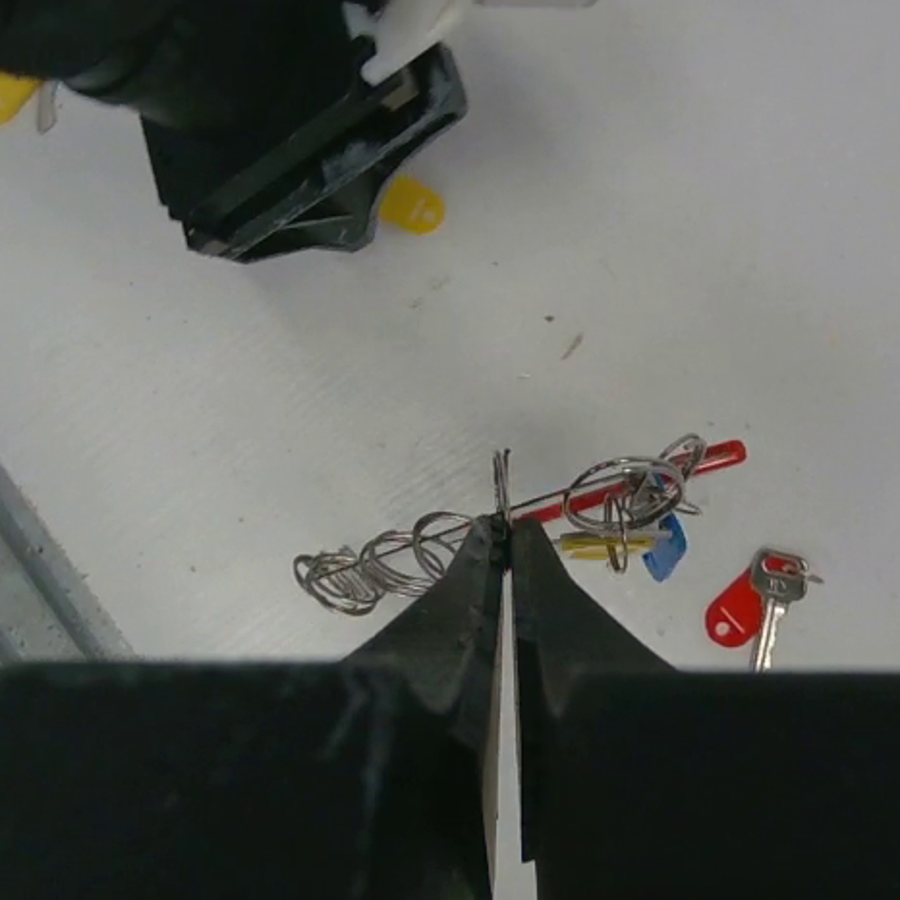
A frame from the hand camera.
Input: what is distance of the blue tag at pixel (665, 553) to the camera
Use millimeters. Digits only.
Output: 327
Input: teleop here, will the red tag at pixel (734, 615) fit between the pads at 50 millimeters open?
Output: Yes
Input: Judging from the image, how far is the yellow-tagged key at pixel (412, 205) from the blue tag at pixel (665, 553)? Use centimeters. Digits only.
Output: 19.4
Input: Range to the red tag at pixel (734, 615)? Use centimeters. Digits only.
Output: 32.4
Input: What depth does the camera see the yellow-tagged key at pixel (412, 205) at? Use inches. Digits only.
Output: 13.6
